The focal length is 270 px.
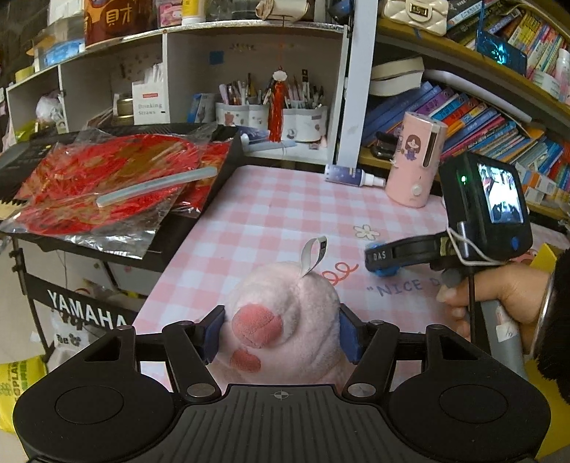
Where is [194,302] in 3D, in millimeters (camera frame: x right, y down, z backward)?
(-95, 74, -273)

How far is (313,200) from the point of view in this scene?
0.461 m

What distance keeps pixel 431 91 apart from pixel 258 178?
1.426 ft

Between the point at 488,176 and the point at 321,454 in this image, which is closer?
the point at 321,454

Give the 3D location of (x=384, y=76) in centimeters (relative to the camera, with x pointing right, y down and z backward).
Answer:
(20.1, -31.4, -46.7)

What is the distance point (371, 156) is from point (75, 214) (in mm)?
548

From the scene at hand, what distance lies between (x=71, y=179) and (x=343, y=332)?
505mm

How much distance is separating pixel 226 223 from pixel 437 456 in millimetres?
379

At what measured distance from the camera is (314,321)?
11.8 cm

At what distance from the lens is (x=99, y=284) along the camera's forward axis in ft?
3.297

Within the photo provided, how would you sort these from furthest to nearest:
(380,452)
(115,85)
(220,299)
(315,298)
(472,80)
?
1. (115,85)
2. (472,80)
3. (220,299)
4. (315,298)
5. (380,452)

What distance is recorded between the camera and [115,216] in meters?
0.292

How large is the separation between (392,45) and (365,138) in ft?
0.778

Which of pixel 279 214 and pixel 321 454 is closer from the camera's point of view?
pixel 321 454

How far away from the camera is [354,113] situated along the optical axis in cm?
47.4

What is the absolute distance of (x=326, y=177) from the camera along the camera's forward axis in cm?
51.3

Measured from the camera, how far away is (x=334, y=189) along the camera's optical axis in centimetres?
50.0

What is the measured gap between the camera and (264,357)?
11.2 centimetres

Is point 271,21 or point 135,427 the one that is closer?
point 135,427

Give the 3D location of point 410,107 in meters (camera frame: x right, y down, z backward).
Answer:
(0.278, -0.279, -0.523)

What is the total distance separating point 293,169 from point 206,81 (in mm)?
413

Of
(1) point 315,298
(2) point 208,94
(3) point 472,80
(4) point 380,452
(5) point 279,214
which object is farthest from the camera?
(2) point 208,94

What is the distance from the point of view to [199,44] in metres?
0.610
